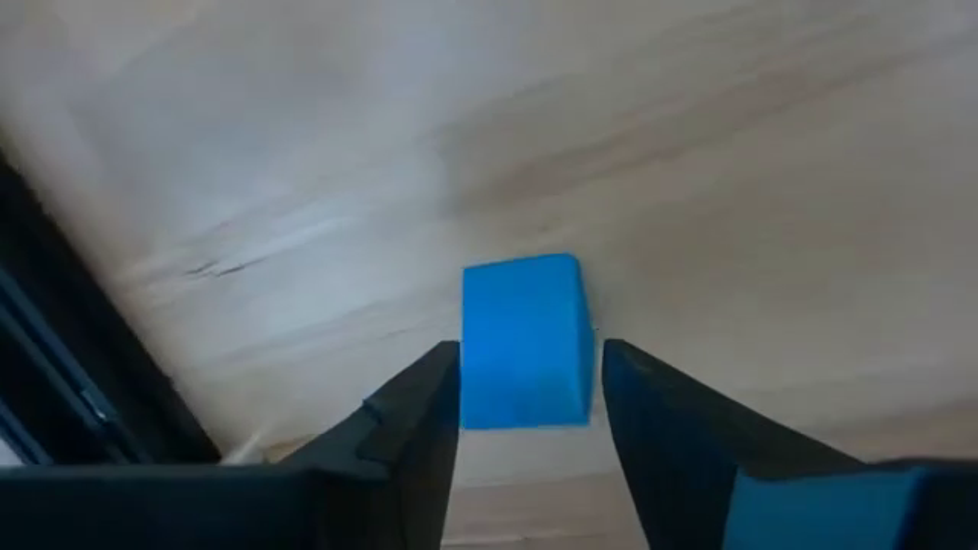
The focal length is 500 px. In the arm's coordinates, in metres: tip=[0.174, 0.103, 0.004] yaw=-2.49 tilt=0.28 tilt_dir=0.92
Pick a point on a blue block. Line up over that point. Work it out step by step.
Blue block: pixel (523, 339)
Going straight down, the gripper lands at: (540, 358)
Error right in the image ≈ -0.005 m
Error up in the image ≈ 0.001 m
Image right, in the arm's axes = (cos(yaw), sin(yaw)) = (cos(-2.49), sin(-2.49)) = (-0.795, -0.606)
Image up, in the arm's axes = (-sin(yaw), cos(yaw)) = (0.606, -0.795)
Move = error right × image right + error up × image up = -0.005 × (-0.795, -0.606) + 0.001 × (0.606, -0.795) = (0.005, 0.002) m
New position = tip + move = (0.174, 0.103) + (0.005, 0.002) = (0.179, 0.105) m
Length of the move = √(0.005² + 0.002²) = 0.005 m
Lined up already (within 0.02 m)? 0.005 < 0.02, so yes
